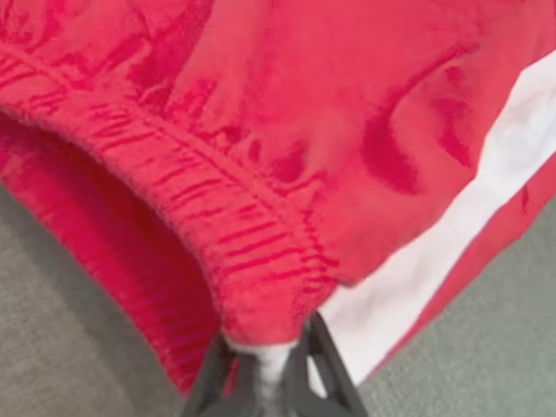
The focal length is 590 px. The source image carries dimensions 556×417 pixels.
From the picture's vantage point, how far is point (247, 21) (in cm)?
21.6

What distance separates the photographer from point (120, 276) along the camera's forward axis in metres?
0.172

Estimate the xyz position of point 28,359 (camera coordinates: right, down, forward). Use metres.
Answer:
(-0.071, 0.043, 0.164)

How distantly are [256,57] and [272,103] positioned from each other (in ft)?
0.066

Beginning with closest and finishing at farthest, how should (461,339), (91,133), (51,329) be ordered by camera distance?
(91,133)
(51,329)
(461,339)

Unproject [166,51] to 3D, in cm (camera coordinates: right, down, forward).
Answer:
(-3.6, -5.1, 20.0)

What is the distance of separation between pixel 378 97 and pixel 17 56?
4.94 inches

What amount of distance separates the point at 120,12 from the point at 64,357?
0.110 metres

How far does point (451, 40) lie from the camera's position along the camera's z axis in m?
0.262

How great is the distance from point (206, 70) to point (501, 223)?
0.108 metres

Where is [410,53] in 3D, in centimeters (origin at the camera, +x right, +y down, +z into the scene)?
(5.5, -6.4, 25.3)

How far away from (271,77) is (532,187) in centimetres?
10.0

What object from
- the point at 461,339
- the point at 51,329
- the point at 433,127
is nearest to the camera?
the point at 51,329

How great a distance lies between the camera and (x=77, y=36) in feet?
0.603

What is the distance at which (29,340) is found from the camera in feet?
0.547

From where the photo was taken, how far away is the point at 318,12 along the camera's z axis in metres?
0.251

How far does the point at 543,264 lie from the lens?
0.276 m

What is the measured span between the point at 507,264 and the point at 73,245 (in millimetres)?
186

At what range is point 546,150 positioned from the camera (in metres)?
0.217

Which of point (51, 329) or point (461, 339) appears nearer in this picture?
point (51, 329)

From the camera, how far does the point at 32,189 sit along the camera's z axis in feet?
0.580

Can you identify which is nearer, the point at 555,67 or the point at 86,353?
the point at 86,353

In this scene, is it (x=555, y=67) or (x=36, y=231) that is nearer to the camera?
(x=36, y=231)
